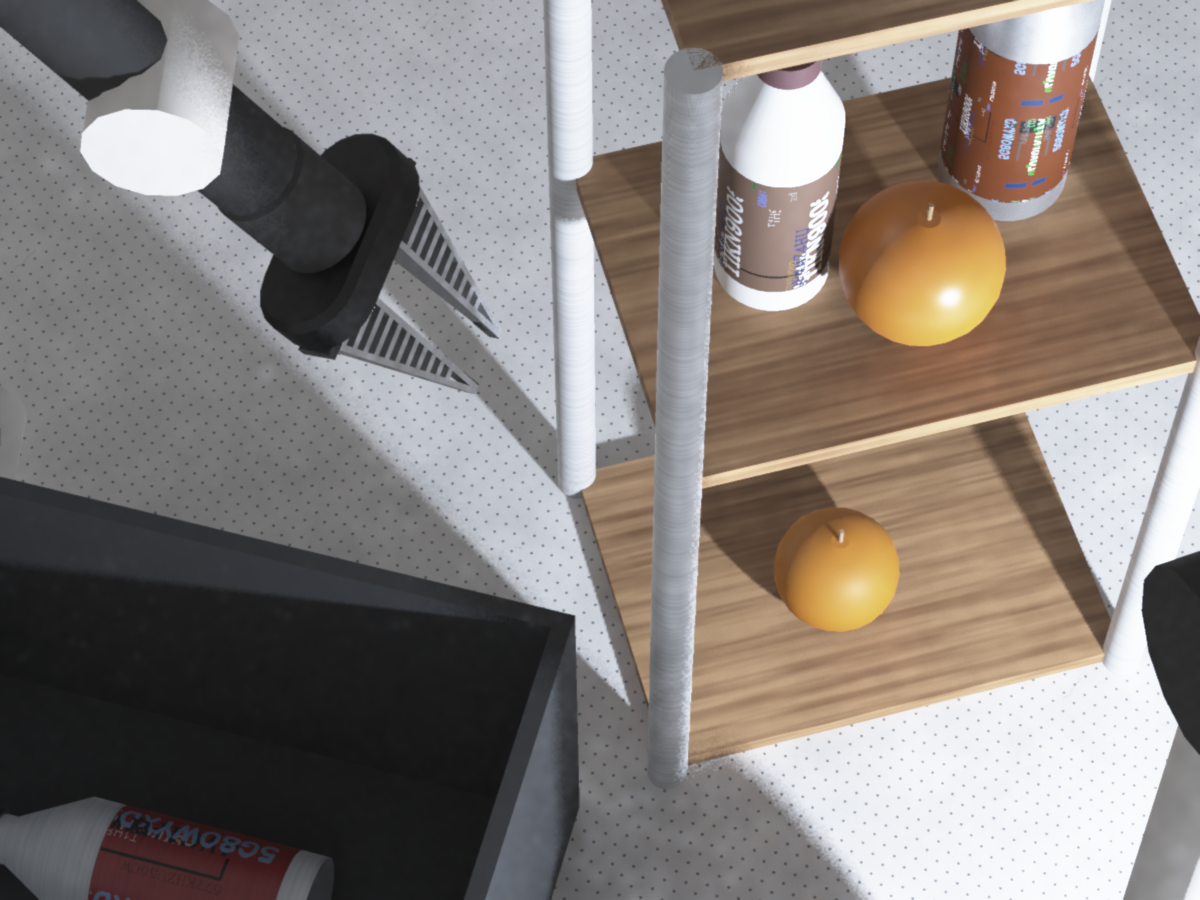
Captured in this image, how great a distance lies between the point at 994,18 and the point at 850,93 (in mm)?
743

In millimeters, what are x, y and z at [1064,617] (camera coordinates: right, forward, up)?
(261, 1628, -94)

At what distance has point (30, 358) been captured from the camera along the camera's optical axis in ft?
5.69

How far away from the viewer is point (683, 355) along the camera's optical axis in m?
1.22

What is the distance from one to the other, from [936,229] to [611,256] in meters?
0.17

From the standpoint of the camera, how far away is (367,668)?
1483 millimetres

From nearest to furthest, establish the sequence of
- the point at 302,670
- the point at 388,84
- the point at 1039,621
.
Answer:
the point at 302,670 → the point at 1039,621 → the point at 388,84

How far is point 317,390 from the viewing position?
1.72 metres

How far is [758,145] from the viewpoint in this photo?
127.8 cm

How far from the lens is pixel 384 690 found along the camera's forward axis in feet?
4.92

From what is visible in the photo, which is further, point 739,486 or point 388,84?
point 388,84

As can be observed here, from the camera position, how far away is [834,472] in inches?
66.08

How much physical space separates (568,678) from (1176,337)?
1.101ft

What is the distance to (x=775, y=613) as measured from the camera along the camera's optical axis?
163.0 cm

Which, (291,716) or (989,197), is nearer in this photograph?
(989,197)

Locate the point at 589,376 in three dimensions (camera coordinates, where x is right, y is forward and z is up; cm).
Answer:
(-0.6, 157.7, 4.0)

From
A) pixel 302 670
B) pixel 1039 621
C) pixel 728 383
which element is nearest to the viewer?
pixel 728 383

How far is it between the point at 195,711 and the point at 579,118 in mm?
424

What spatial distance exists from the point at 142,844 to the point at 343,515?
261mm

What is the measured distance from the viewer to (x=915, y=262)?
51.63 inches

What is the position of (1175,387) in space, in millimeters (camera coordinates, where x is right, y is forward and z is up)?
(342, 1720, 37)

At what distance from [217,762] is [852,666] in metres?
0.35

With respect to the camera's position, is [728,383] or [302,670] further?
[302,670]
